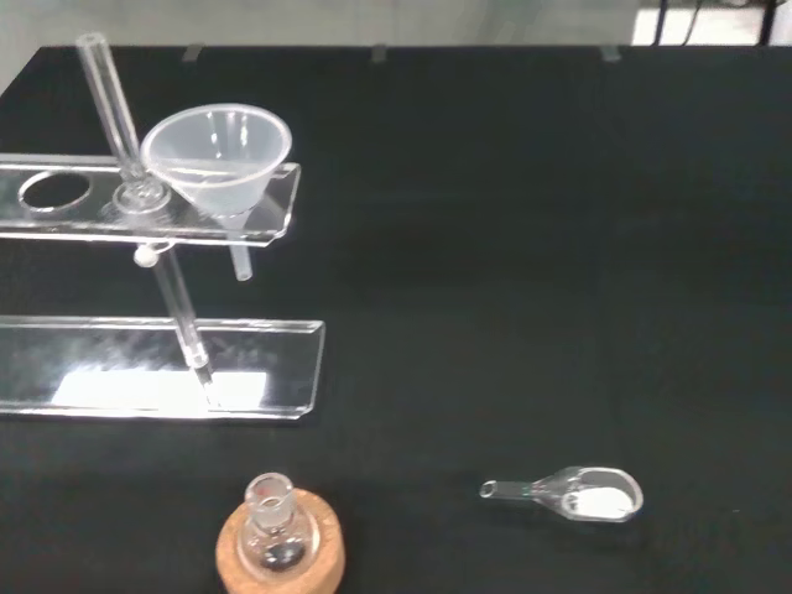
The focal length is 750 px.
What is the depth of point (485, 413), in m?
0.58
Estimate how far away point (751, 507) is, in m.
0.52
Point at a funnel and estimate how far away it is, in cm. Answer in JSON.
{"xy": [218, 154], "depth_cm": 48.1}
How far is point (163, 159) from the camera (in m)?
0.46
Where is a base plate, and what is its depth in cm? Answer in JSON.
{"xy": [64, 365], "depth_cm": 62.0}
